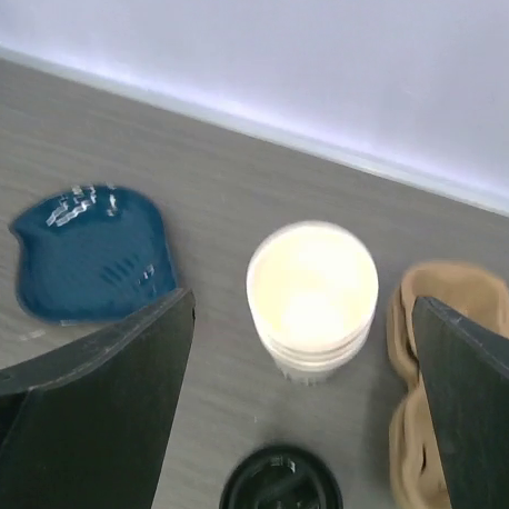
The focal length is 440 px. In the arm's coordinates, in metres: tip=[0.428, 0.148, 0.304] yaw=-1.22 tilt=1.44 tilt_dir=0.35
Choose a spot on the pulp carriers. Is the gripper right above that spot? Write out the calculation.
Pulp carriers: at (463, 288)
Where the gripper would land: (290, 439)
Error right in the image: about 0.153 m
Error up in the image: about 0.120 m
Image right, in the arm's axes = (cos(yaw), sin(yaw)) = (cos(-1.22), sin(-1.22)) = (0.344, -0.939)
Image up, in the arm's axes = (-sin(yaw), cos(yaw)) = (0.939, 0.344)
Move = error right * image right + error up * image up = 0.153 * (0.344, -0.939) + 0.120 * (0.939, 0.344) = (0.165, -0.102) m
Target = tip + move = (0.428, 0.148) + (0.165, -0.102) = (0.593, 0.046) m
Distance to move = sqrt(0.165^2 + (-0.102)^2) = 0.194 m
Lined up (within 0.02 m)? 0.194 >= 0.02, so no
